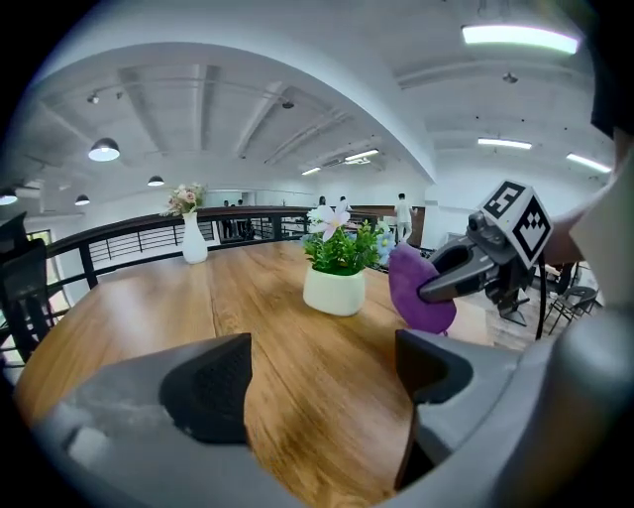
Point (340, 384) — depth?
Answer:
About 14.1 centimeters.
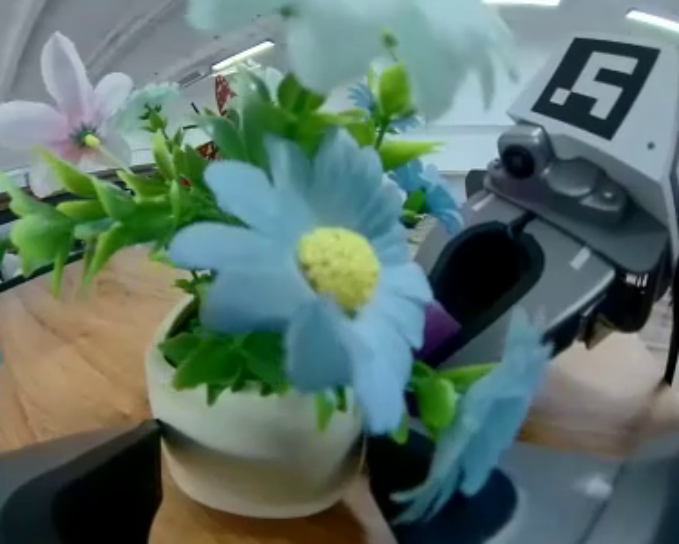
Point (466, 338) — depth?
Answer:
About 12.0 centimeters.
